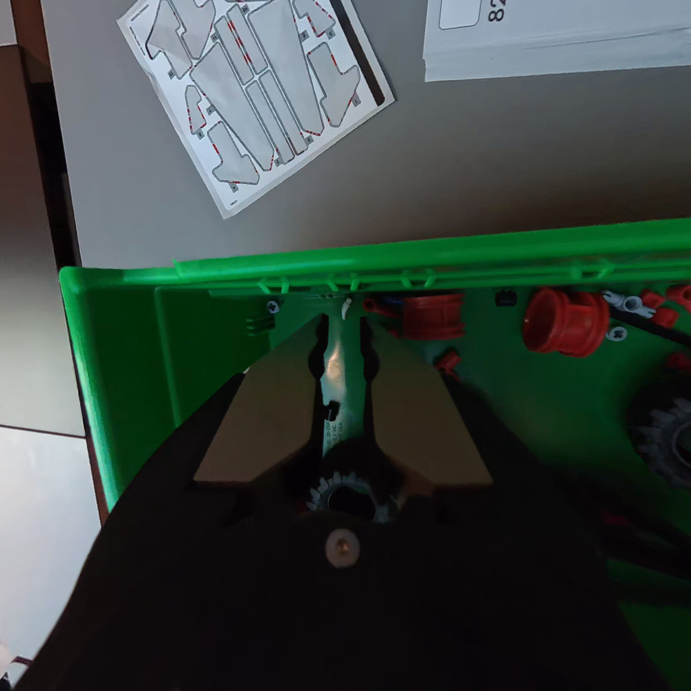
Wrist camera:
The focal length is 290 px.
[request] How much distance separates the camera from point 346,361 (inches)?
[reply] 7.0 in
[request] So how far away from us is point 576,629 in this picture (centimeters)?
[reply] 4.1 cm
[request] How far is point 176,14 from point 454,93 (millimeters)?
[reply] 152 mm
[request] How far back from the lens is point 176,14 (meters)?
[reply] 0.154 m
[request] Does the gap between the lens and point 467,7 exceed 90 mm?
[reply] yes
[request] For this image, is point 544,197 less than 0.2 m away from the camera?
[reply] yes
